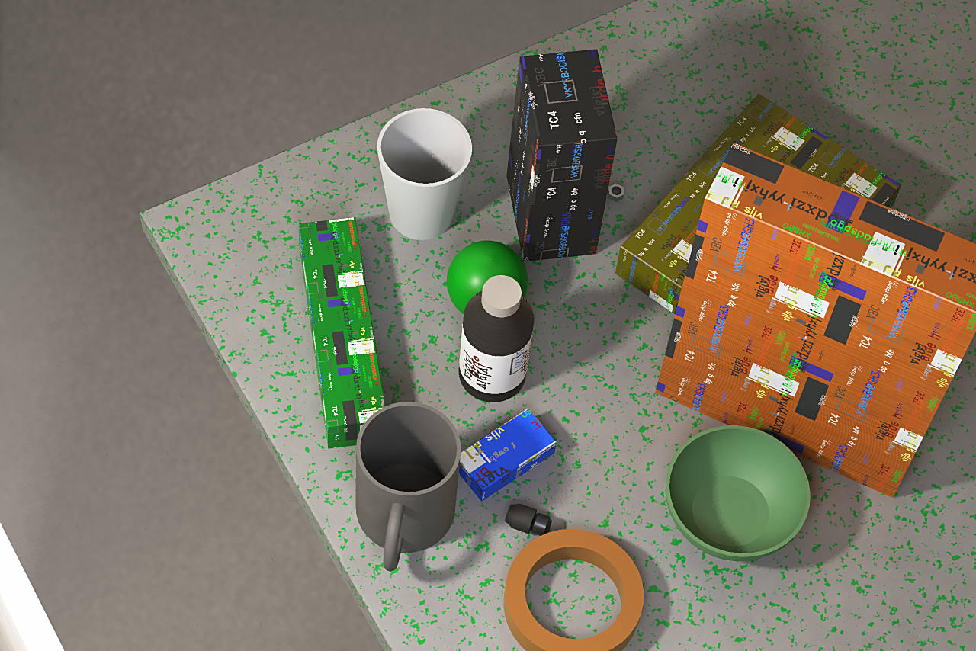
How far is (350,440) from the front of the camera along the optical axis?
1742mm

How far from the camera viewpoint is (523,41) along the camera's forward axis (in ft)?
10.162

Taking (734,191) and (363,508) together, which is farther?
(363,508)

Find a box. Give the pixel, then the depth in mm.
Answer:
(505, 454), 1730 mm

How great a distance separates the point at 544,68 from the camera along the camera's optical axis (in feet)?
5.689

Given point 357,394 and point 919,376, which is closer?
point 919,376

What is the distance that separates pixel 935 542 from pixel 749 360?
0.217 m

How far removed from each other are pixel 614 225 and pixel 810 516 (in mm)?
307

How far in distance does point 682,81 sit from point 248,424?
1.011 metres

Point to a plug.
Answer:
(528, 520)

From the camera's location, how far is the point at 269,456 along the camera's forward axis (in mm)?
2753

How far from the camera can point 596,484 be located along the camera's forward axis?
68.76 inches

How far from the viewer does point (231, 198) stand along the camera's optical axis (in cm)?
186.1

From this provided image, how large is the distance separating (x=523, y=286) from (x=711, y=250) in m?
0.235

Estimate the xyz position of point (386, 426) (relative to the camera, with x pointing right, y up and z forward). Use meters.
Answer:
(-0.078, -0.077, 1.676)

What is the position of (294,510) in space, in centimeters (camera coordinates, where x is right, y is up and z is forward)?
(-23.9, -22.9, 271.8)

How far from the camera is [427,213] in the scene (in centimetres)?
180.5

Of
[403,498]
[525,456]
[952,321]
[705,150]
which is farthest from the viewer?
[705,150]

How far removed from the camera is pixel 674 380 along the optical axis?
175.9 centimetres
